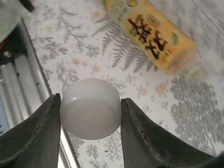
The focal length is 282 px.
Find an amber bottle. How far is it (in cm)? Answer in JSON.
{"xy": [149, 36], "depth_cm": 40.2}
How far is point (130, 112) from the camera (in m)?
0.117
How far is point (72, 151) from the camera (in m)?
0.437
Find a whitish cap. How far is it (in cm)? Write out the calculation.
Pixel: (90, 107)
Edges: (90, 77), (90, 140)
Size in the image = 140 - 77 = 63 px
Real size ≈ 3.2 cm
Depth = focal length × real size / size in the image = 282 × 3.2 / 63 = 14.3 cm
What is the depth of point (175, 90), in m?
0.422
